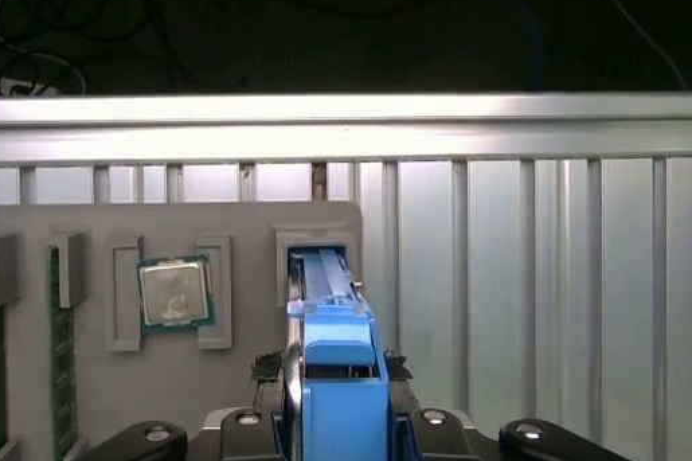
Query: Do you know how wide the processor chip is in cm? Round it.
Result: 4
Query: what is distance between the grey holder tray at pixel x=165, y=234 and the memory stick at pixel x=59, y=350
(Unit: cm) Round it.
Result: 8
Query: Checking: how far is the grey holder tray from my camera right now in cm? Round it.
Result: 28
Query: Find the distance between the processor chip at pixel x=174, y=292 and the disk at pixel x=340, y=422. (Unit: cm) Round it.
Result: 16
